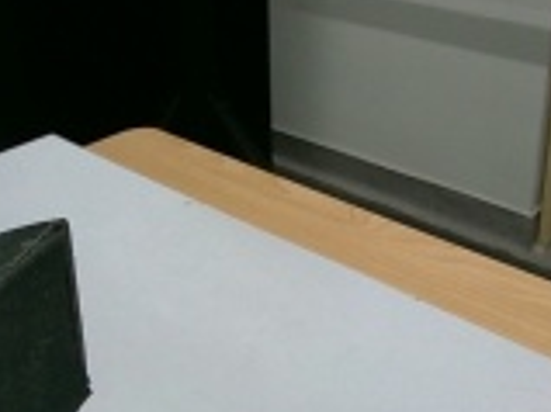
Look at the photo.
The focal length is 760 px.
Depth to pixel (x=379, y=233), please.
56 cm

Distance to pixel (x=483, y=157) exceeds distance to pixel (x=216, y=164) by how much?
90 cm

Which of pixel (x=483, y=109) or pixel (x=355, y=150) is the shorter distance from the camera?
Pixel (x=483, y=109)

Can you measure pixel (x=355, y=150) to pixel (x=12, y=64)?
79 cm

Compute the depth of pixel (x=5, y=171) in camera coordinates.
65 cm

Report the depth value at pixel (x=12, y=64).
151 cm

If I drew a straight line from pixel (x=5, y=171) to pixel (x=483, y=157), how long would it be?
116 cm

